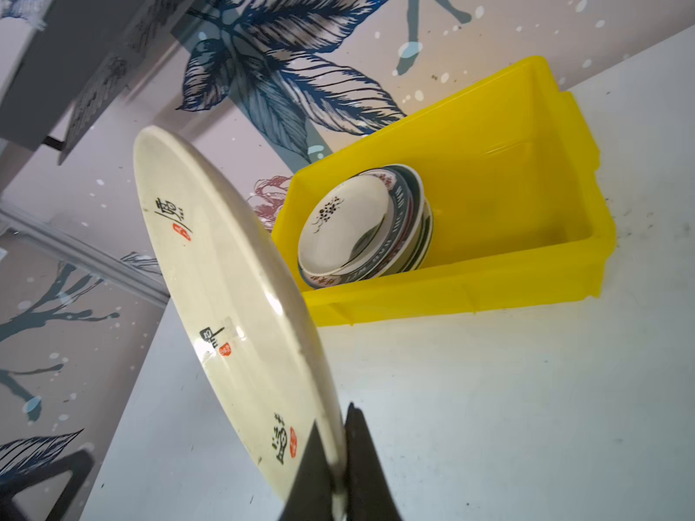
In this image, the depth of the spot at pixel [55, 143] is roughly 34.5 cm.
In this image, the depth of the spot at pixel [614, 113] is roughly 34.4 cm.
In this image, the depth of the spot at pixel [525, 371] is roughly 26.9 cm.
